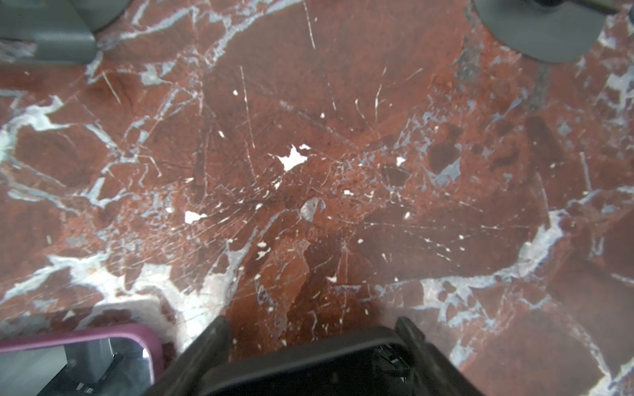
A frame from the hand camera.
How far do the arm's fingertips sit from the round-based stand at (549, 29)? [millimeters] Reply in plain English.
It's 186 millimeters.
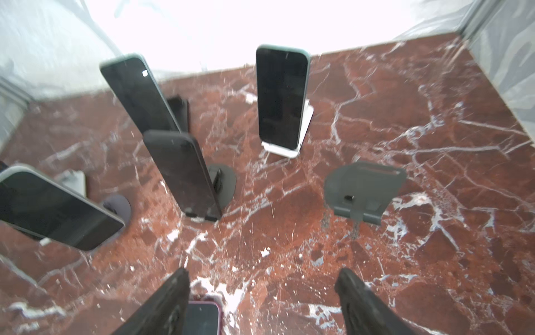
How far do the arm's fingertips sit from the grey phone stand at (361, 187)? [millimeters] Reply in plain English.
It's 183 millimeters.
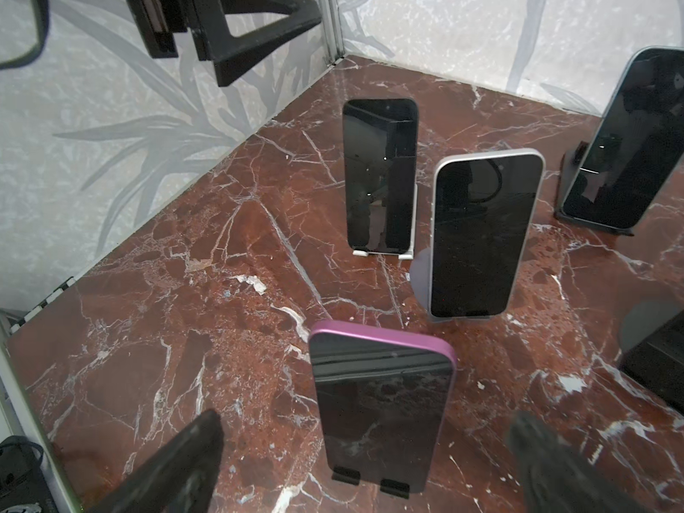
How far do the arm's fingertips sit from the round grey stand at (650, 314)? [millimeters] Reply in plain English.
It's 334 millimeters.
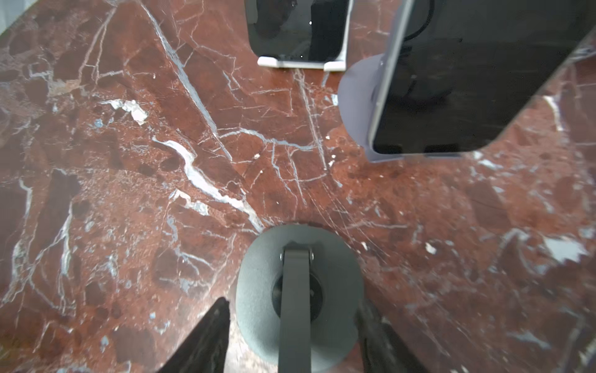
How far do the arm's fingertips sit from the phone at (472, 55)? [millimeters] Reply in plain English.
It's 127 millimeters.
